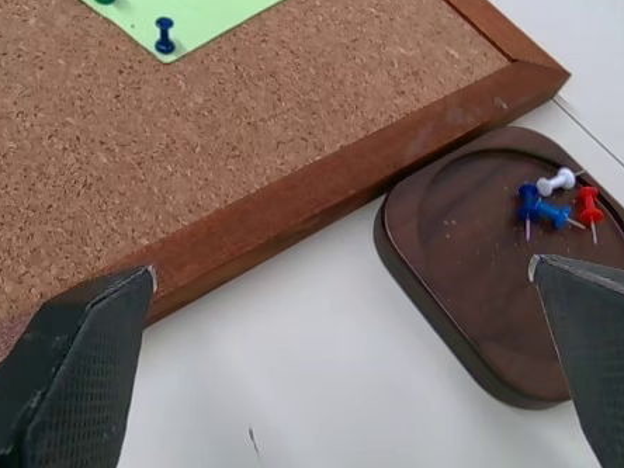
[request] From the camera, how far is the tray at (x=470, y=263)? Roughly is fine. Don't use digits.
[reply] nineteen centimetres
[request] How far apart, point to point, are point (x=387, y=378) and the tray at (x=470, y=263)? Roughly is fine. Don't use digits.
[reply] five centimetres
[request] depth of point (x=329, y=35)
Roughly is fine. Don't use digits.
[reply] twenty-three centimetres
